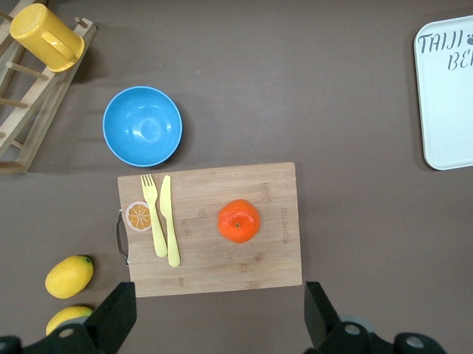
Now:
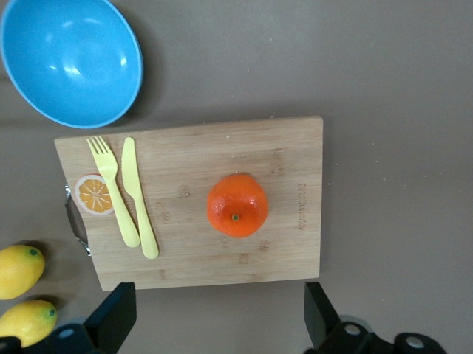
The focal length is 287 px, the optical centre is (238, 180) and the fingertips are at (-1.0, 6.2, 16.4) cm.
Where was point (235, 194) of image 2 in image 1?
[237, 209]
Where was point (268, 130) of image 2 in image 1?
[259, 170]
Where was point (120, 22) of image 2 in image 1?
[171, 105]
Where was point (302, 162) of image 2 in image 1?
[283, 192]
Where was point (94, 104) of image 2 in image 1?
[148, 152]
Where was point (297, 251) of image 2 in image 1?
[283, 261]
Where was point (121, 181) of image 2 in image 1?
[159, 206]
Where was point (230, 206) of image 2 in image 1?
[234, 217]
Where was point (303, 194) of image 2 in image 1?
[285, 215]
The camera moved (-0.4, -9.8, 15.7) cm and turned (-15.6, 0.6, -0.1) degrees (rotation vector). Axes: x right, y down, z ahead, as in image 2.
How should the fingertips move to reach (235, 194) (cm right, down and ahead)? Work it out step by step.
Match in image 1: (237, 209)
Lens distortion: small
Corrected for the turn = (237, 209) rotated by (15.6, -0.6, 0.1) degrees = (234, 130)
Disparity in y = 130 - 194 = -64 px
Pixels from centre = 130 - 180 = -50 px
Depth = (focal length · move down - pixels from centre · move ahead) / disparity = (287 · (-9.8) - (-50) · 15.7) / (-64) = (-2812.6 - (-785)) / (-64) = -2027.6 / (-64) = 31.7 cm
Right of the camera = (x - centre x) · depth / focal length = (235 - 238) · 31.7 / 287 = -0.3 cm
Down from the camera = (y - centre y) · depth / focal length = (194 - 180) · 31.7 / 287 = 1.5 cm
From the fingertips = (right, down, depth) - fingertips = (-0.3, 1.5, 31.7) - (-1.0, 6.2, 16.4) = (0.7, -4.7, 15.3) cm
Between the fingers? no
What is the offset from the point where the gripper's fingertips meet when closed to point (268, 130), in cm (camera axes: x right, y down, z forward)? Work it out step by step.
Match in image 1: (259, 170)
Lens distortion: small
Corrected for the turn = (259, 170) rotated by (15.6, -0.6, 0.1) degrees = (257, 89)
Disparity in y = 89 - 130 = -41 px
Pixels from centre = 89 - 180 = -91 px
Depth = (focal length · move down - pixels from centre · move ahead) / disparity = (287 · (-9.8) - (-91) · 15.7) / (-41) = (-2812.6 - (-1428.7)) / (-41) = -1383.9 / (-41) = 33.8 cm
Right of the camera = (x - centre x) · depth / focal length = (268 - 238) · 33.8 / 287 = 3.5 cm
Down from the camera = (y - centre y) · depth / focal length = (130 - 180) · 33.8 / 287 = -5.9 cm
From the fingertips = (right, down, depth) - fingertips = (3.5, -5.9, 33.8) - (-1.0, 6.2, 16.4) = (4.5, -12.1, 17.4) cm
Between the fingers? no
